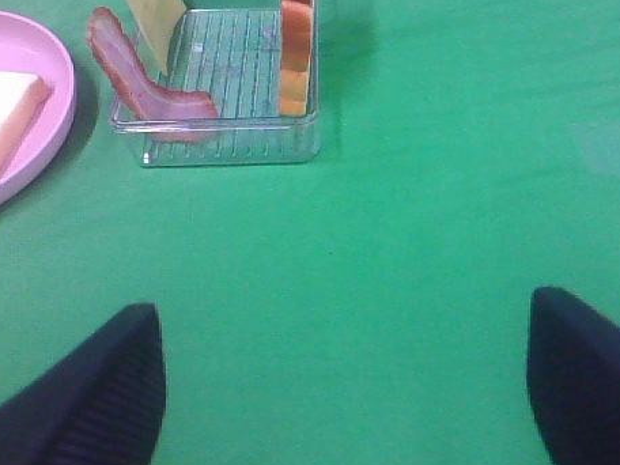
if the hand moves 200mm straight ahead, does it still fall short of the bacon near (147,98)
Yes

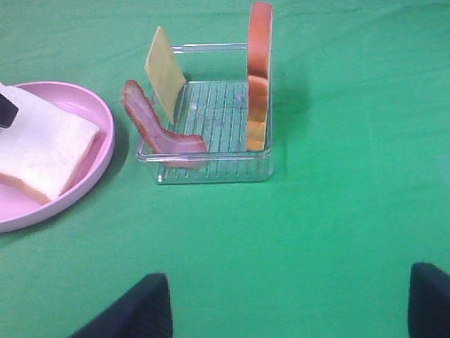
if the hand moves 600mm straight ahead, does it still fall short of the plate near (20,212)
No

